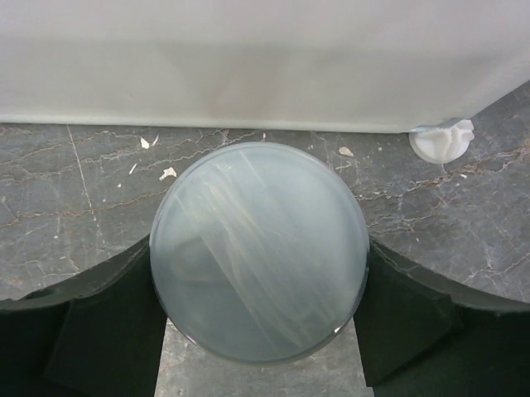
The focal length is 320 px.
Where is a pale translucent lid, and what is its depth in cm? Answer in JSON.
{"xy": [258, 243], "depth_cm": 10.5}
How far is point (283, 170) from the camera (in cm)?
10.9
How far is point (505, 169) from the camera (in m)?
0.20
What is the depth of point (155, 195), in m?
0.20
